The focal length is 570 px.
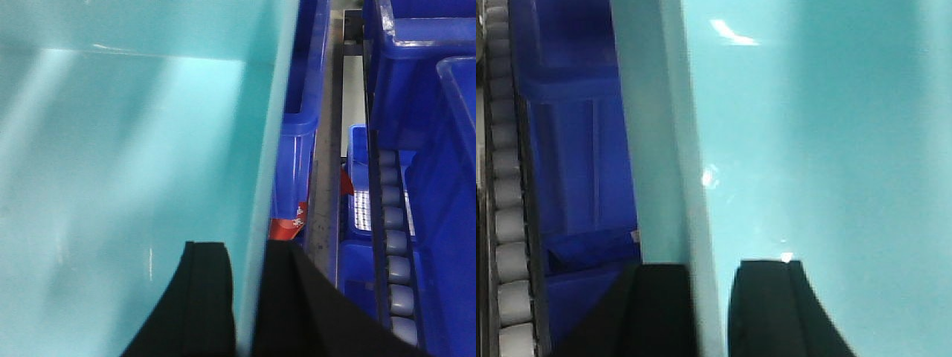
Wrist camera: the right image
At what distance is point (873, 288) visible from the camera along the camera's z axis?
0.719 feet

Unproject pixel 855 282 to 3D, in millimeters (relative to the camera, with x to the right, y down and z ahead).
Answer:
(52, 38, 218)

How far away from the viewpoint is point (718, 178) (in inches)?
8.51

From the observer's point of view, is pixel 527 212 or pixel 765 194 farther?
pixel 527 212

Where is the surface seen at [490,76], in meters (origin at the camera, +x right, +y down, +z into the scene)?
(-0.254, -0.117, 0.641)

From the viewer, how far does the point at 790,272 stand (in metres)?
0.103

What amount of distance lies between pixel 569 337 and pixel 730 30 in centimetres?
16.6

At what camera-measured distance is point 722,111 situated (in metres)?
0.222

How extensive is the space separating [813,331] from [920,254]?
153mm

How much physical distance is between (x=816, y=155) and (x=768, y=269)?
4.92 inches

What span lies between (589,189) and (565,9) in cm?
31.4

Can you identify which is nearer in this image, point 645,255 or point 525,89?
point 645,255

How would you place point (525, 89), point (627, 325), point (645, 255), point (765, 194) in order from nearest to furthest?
point (627, 325) < point (645, 255) < point (765, 194) < point (525, 89)

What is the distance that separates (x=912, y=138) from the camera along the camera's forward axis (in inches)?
9.18

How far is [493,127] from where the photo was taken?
1.867 ft

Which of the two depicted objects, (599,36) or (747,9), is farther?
(599,36)

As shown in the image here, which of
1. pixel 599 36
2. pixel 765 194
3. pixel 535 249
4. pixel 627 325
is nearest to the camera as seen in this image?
pixel 627 325

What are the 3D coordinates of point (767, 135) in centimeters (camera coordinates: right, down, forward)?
(2.1, -1.6, 22.1)

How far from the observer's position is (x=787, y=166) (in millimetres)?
220

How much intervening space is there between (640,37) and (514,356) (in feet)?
1.086

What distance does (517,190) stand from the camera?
1.647 feet

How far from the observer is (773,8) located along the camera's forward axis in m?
0.232

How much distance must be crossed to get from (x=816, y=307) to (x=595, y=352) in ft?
0.116
